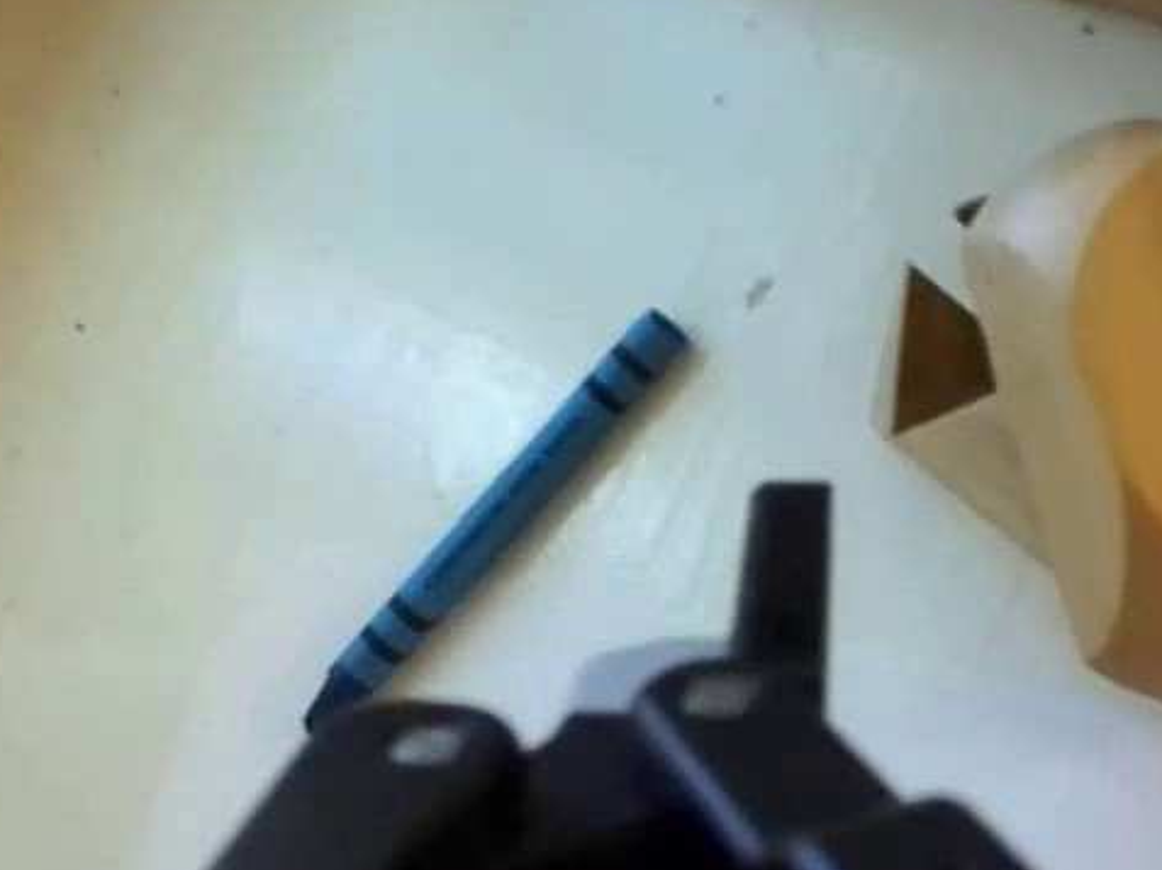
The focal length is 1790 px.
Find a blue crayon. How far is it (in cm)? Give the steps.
Location: (654, 342)
Edges: (313, 728), (672, 323)
Apparent size = sqrt((672 - 313)^2 + (728 - 323)^2) = 541 px
Actual size ≈ 8.4 cm
Depth = focal length * actual size / apparent size = 1790 * 8.4 / 541 = 27.8 cm
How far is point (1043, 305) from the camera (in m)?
0.201
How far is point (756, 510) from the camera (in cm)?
15.4
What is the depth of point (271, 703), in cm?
29.1
